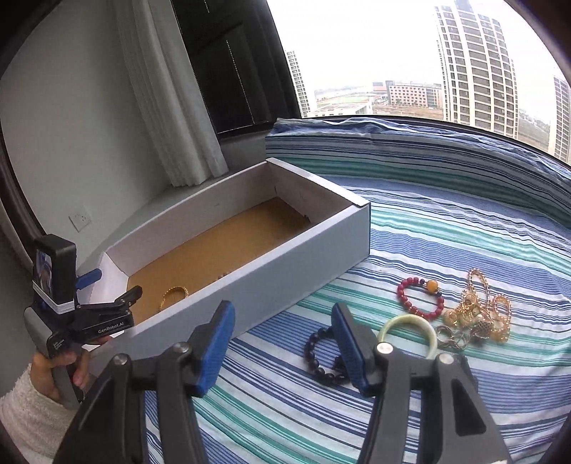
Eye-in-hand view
1. If I'm looking through this camera, how far away is pixel (104, 163)?
(A) 1216 mm
(B) 692 mm
(C) 394 mm
(B)
2. If I'm looking through this camera, how far away is the striped bedspread at (428, 228)?
(A) 345 mm
(B) 2395 mm
(C) 1255 mm
(D) 658 mm
(A)
3. If I'm looking through this camera, how far away is pixel (404, 136)?
(A) 432 mm
(B) 251 mm
(A)
4. If I'm looking through this camera, how far away is the box at (286, 257)?
(A) 1196 mm
(B) 253 mm
(C) 116 mm
(D) 550 mm
(B)
